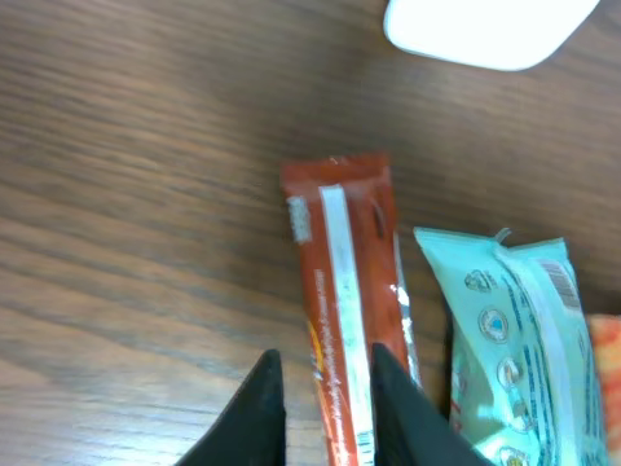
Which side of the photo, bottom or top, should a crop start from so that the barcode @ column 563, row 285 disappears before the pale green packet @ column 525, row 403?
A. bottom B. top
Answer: B
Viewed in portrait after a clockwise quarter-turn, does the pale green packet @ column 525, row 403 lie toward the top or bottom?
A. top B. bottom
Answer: B
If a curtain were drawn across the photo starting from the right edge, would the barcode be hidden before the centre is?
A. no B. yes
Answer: B
